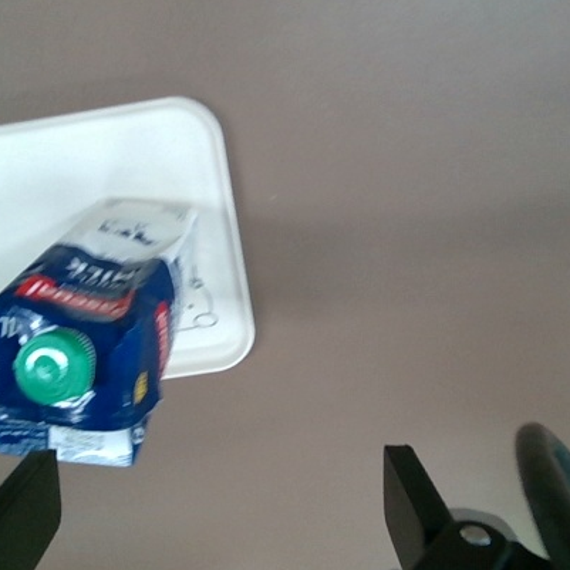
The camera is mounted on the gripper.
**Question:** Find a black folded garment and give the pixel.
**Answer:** I'd need a view that shows the black folded garment, and this one doesn't.

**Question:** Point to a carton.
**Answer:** (77, 353)

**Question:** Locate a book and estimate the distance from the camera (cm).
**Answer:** This image doesn't seem to have a book in it.

